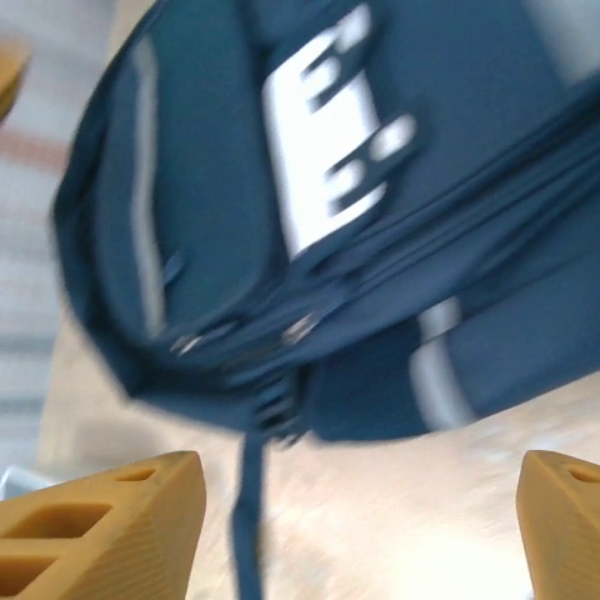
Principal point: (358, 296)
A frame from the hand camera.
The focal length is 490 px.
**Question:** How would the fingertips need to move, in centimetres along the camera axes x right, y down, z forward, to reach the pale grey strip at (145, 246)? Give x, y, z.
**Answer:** (-14.0, -6.7, 22.7)

